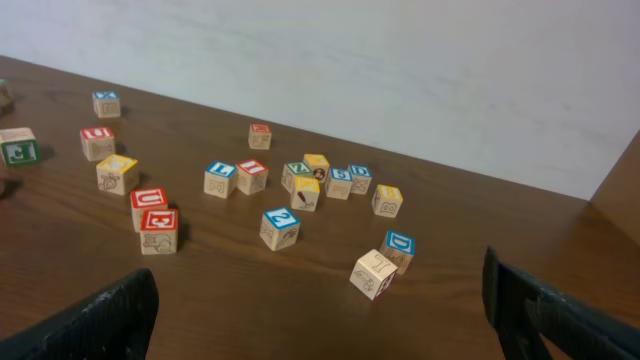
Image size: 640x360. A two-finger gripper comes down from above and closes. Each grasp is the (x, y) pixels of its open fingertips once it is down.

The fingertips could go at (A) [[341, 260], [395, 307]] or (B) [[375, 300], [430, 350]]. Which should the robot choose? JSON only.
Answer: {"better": "A", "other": "finger_hits_object"}

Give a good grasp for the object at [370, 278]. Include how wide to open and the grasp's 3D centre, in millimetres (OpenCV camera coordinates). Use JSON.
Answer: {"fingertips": [[350, 265], [393, 293]], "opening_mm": 49, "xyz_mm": [55, 101, 325]}

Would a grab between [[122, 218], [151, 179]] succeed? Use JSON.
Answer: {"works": false, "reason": "slips"}

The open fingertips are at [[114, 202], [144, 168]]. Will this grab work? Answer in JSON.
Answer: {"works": true}

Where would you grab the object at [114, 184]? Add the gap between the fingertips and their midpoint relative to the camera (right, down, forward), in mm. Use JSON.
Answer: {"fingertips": [[110, 198], [142, 170]], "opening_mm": 59, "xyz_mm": [-213, 6, 363]}

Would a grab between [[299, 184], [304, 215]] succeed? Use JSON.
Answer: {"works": false, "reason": "finger_hits_object"}

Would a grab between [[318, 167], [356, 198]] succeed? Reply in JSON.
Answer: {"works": true}

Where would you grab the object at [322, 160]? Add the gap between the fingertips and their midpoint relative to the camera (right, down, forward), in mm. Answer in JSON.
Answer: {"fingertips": [[277, 202], [323, 196]], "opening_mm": 66, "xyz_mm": [-19, 26, 414]}

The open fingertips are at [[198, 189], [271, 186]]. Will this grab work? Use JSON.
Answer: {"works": true}

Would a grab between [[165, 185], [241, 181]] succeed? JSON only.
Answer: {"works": false, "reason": "finger_hits_object"}

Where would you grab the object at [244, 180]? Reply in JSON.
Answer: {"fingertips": [[198, 184], [271, 189]]}

